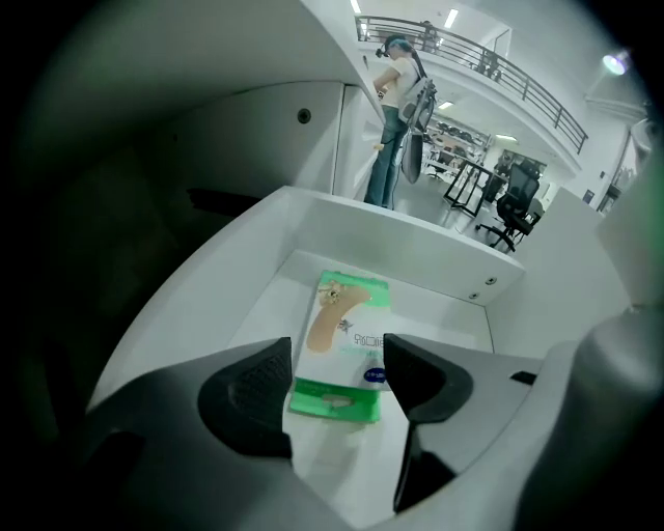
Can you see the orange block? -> Nope
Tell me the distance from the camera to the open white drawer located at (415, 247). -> 147 mm
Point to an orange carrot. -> I can't tell, because I don't see any orange carrot.
